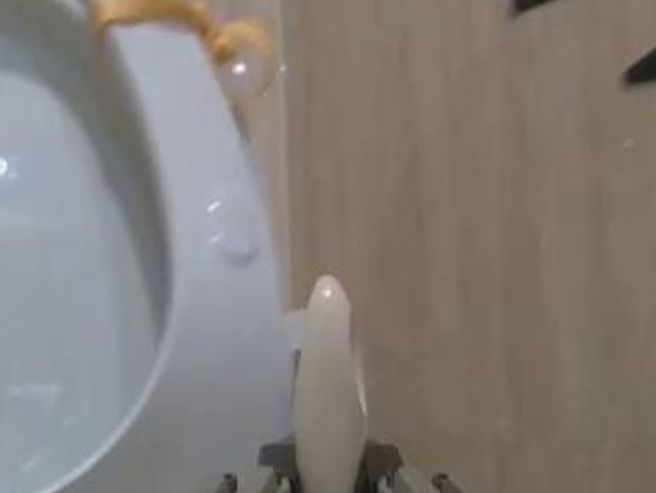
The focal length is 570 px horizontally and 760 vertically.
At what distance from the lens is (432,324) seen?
0.708 meters

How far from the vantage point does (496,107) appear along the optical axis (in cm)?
66.8

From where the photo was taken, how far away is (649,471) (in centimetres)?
50.2

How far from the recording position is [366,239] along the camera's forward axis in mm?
815

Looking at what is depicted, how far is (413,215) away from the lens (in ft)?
2.468

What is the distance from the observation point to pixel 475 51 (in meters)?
0.698

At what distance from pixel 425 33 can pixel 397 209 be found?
0.178 metres

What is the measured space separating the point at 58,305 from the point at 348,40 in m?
0.610

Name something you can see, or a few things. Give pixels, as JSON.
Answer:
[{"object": "toilet brush", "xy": [328, 382]}]

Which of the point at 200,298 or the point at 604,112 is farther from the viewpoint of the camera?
the point at 604,112

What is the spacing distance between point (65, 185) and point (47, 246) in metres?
0.040

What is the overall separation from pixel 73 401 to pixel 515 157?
1.603 ft

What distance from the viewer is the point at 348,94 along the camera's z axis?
2.880 ft

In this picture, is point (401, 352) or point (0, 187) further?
point (401, 352)

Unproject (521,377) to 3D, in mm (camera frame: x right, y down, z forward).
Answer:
(204, 105, 609)

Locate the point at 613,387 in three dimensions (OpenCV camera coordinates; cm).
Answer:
(26.5, 9.9, 53.4)

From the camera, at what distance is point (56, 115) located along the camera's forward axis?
430mm

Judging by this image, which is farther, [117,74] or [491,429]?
[491,429]
